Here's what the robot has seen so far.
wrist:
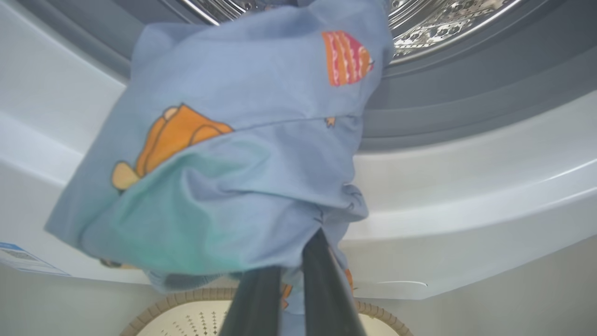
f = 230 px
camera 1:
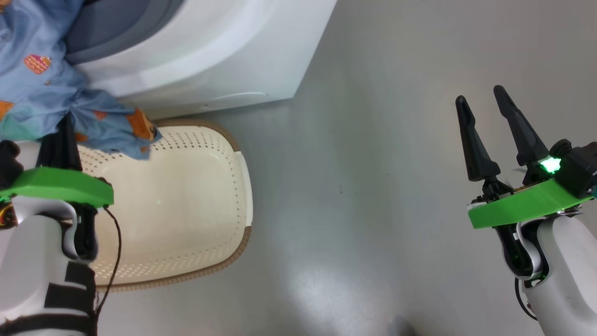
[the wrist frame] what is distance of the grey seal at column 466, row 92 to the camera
13.2 centimetres
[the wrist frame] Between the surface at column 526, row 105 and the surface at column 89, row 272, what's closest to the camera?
the surface at column 526, row 105
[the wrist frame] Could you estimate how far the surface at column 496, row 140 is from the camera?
15.7 centimetres
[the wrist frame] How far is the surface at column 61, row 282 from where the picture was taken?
32.1 centimetres
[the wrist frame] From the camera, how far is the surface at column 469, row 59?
14.4 centimetres
